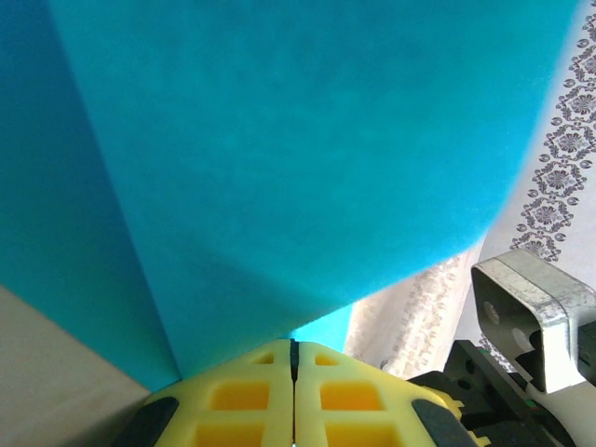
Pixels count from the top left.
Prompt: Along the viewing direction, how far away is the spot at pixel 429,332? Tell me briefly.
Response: Roughly 0.340 meters.

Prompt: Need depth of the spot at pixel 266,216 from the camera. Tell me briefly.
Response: Depth: 0.078 meters.

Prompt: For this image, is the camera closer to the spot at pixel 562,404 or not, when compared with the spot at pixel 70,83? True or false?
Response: false

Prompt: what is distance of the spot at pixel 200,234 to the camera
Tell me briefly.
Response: 0.067 meters or so.

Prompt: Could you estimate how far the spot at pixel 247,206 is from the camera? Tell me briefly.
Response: About 0.074 meters.

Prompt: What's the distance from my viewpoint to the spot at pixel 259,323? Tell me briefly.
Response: I'd estimate 0.085 meters.

